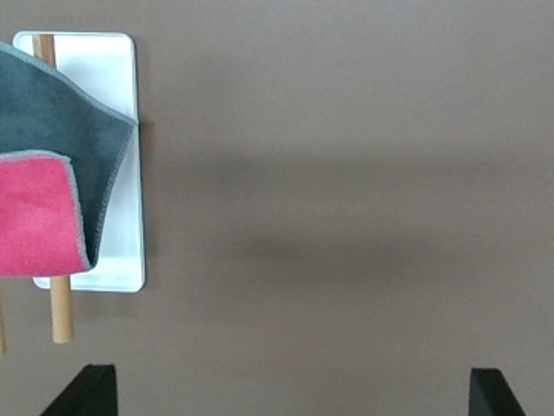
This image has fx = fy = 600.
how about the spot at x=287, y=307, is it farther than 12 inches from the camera yes
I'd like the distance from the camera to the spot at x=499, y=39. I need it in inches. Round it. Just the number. 19
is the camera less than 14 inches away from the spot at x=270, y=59 no
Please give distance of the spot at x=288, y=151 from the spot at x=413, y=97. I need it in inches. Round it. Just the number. 5
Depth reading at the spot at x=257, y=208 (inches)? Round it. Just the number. 22
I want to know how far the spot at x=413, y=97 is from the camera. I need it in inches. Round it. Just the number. 20
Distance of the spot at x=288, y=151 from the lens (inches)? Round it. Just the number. 21
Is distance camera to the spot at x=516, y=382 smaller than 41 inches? yes
